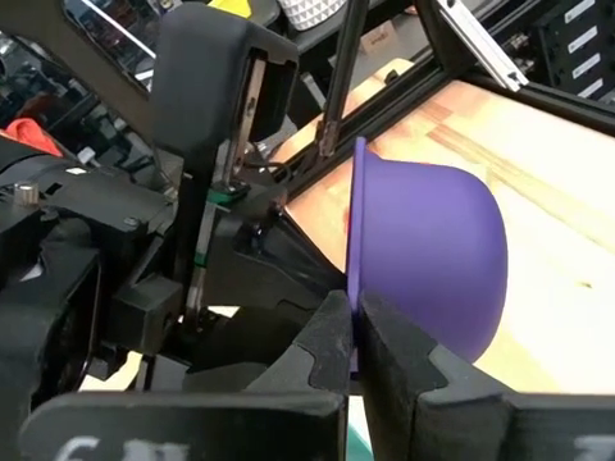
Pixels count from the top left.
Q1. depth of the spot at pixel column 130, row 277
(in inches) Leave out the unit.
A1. 5

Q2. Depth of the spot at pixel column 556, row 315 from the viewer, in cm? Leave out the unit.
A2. 29

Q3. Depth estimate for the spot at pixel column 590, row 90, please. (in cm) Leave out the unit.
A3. 63

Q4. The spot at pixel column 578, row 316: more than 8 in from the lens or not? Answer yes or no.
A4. yes

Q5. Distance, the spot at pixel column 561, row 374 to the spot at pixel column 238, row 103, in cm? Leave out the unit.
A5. 27

